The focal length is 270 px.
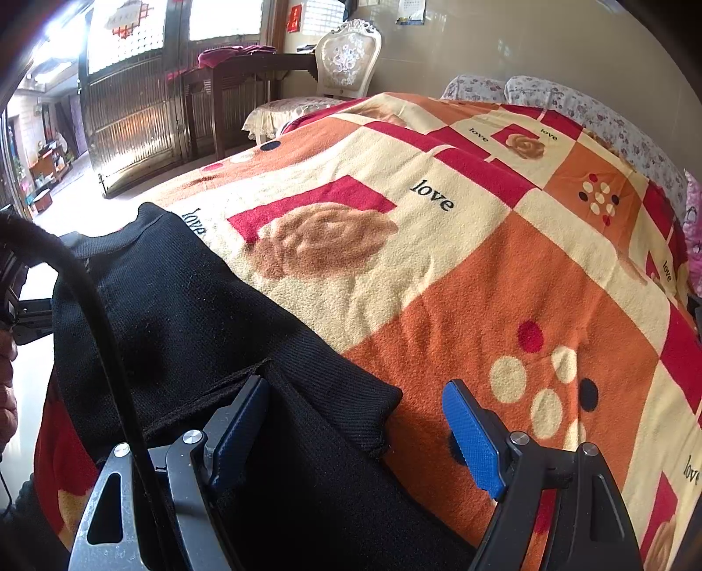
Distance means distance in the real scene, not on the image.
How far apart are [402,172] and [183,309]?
0.275m

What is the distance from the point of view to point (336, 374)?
0.440 feet

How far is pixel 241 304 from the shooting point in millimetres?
146

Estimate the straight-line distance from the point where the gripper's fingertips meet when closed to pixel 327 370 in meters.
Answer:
0.017

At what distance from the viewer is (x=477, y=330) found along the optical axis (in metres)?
0.176

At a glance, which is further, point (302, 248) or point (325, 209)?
point (325, 209)

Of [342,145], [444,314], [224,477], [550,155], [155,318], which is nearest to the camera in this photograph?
[224,477]

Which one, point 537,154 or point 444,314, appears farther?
point 537,154

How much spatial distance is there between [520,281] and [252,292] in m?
0.215

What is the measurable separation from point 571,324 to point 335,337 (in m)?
0.205

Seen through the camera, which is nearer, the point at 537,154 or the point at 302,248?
the point at 302,248

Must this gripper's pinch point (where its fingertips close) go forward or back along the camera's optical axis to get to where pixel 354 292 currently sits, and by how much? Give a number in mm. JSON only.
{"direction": "forward", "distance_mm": 58}

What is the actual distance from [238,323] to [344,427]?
7.9 cm

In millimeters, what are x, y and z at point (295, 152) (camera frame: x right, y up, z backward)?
(-84, 232, -340)

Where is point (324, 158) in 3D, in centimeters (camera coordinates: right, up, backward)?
(-3.8, 20.6, -32.3)

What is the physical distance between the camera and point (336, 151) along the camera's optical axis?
32.8 centimetres

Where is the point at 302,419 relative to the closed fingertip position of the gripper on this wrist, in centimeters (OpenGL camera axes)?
(-2.4, -1.2, 1.4)

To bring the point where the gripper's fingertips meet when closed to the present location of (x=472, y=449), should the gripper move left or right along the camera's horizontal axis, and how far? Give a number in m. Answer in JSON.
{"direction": "right", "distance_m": 0.040}

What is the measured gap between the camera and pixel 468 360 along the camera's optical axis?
161mm

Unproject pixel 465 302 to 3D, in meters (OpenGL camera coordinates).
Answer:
(0.084, 0.007, -0.191)

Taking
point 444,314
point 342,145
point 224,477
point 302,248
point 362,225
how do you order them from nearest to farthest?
1. point 224,477
2. point 444,314
3. point 302,248
4. point 362,225
5. point 342,145

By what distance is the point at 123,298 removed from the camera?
132mm

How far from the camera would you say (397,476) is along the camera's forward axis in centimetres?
11.4

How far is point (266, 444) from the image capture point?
0.105m

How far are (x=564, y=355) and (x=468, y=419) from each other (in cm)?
15.2

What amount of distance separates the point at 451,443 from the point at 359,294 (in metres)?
0.113

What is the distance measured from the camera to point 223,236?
0.704ft
